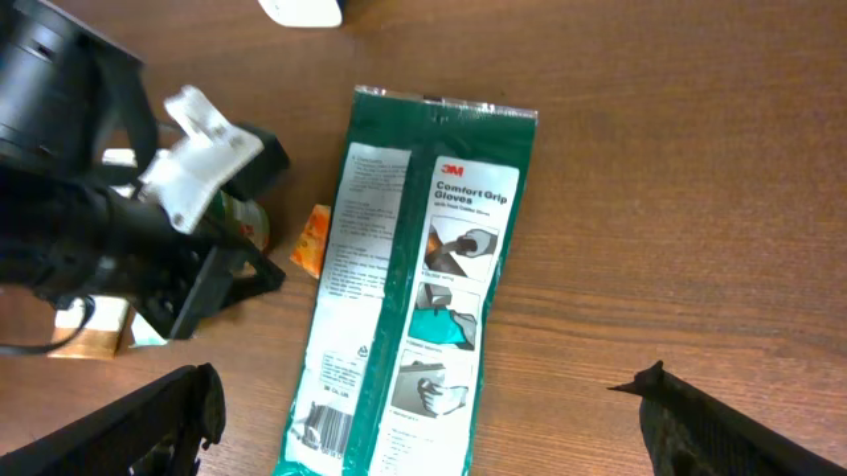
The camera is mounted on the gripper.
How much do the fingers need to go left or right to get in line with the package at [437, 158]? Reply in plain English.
The lateral shift required before the jaws line up with the package at [437, 158] is 1.1 cm right.

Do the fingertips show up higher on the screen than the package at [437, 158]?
No.

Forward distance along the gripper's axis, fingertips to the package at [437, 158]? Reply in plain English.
Looking down the gripper's axis, the fingertips are behind the package at [437, 158] by 24.4 cm.

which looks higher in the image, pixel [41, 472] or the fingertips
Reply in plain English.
In the image, the fingertips appear higher than pixel [41, 472].

